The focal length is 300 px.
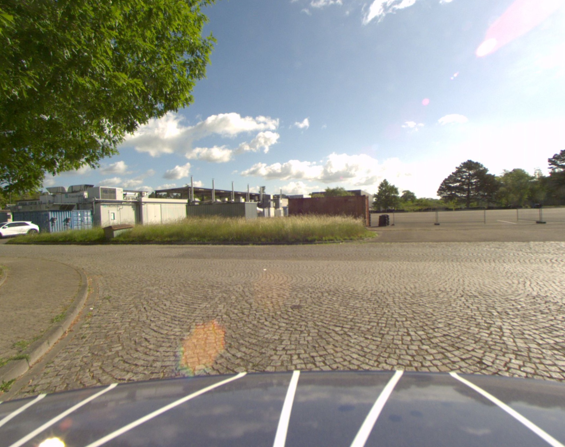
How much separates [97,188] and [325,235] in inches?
1368

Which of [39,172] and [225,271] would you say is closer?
[39,172]

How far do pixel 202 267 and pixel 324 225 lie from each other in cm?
901

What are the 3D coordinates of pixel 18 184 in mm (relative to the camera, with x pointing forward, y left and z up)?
(7127, 5889, 879)

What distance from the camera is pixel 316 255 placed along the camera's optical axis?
11197 mm

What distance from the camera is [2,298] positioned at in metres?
6.77

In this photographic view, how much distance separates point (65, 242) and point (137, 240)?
6.58 metres

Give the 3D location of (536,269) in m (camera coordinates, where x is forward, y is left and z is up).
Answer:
(7.25, -6.30, -1.14)

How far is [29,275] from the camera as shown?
371 inches

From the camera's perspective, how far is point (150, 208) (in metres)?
45.6

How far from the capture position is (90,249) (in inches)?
687

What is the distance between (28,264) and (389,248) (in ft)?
47.0

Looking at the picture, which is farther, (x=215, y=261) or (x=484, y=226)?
(x=484, y=226)

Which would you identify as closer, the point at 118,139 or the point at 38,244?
the point at 118,139

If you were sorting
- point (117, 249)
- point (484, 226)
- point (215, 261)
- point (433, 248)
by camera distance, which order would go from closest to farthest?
1. point (215, 261)
2. point (433, 248)
3. point (117, 249)
4. point (484, 226)

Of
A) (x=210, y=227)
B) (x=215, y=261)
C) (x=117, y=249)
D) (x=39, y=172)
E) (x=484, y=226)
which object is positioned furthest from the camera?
(x=484, y=226)

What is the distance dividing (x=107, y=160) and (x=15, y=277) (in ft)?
16.4

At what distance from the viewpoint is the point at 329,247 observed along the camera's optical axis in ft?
45.1

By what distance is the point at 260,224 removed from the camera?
710 inches

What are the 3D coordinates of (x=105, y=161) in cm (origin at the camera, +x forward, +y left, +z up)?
(722, 404, 142)

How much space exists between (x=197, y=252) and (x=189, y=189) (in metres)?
48.9

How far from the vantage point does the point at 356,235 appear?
16.6 metres

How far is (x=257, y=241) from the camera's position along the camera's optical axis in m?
16.9
